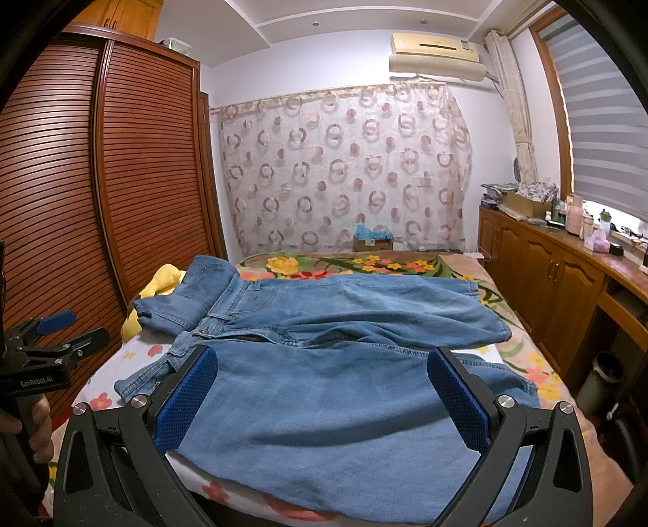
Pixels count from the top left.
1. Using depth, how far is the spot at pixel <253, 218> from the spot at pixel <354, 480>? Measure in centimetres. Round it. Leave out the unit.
235
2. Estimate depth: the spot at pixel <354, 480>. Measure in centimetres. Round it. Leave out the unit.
18
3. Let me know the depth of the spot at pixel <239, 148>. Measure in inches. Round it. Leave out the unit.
81
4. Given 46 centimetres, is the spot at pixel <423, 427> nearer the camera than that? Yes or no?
yes
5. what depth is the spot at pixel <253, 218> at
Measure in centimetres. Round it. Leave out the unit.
230
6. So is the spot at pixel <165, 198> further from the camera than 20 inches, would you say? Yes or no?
yes
